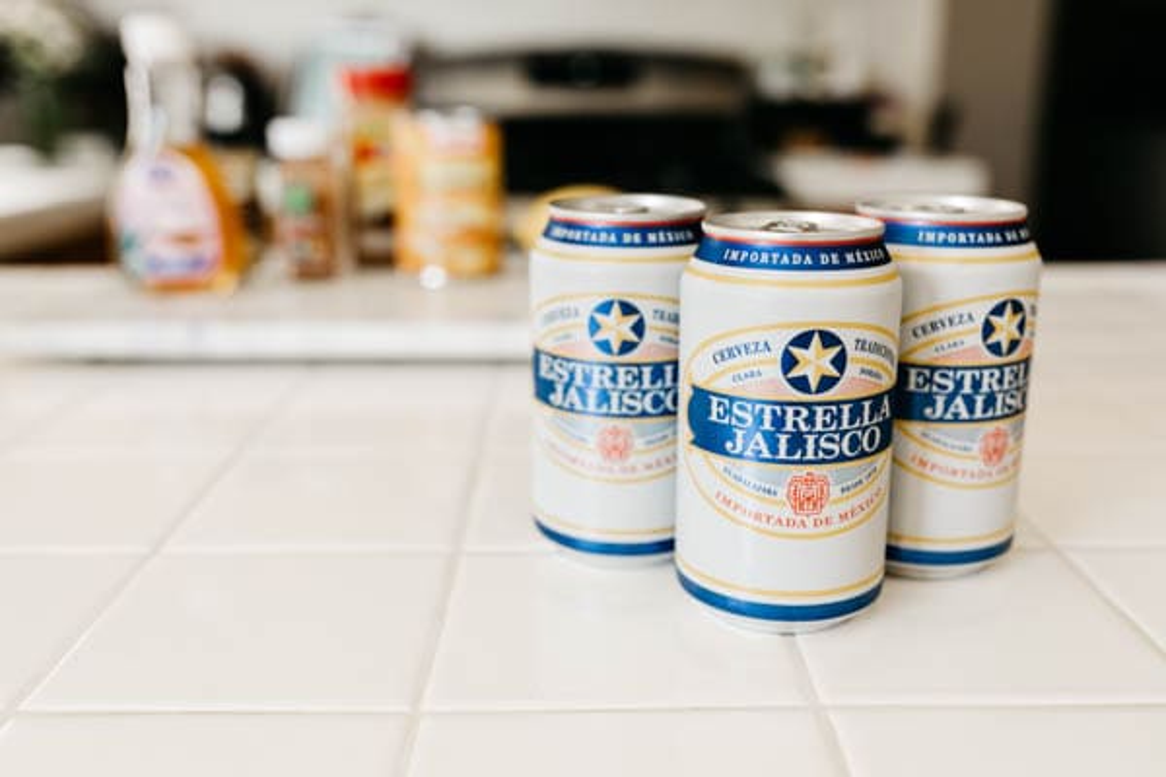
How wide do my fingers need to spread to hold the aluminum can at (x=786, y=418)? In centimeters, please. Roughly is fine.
7 cm
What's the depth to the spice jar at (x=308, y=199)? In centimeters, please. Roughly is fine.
108 cm
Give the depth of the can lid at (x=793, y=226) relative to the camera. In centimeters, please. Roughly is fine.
56 cm
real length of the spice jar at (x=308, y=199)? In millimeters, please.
105 mm
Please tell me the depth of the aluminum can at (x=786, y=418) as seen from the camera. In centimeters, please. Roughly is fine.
54 cm
